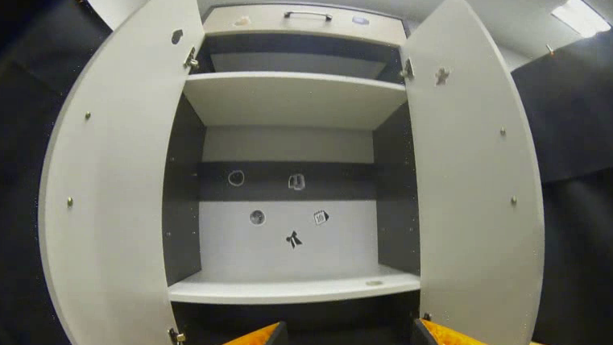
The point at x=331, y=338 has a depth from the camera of 0.53 m.
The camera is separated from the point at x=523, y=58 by 2.59 m.
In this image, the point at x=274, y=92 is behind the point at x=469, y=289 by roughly 0.26 m.
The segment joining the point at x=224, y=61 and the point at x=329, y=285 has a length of 0.67 m.
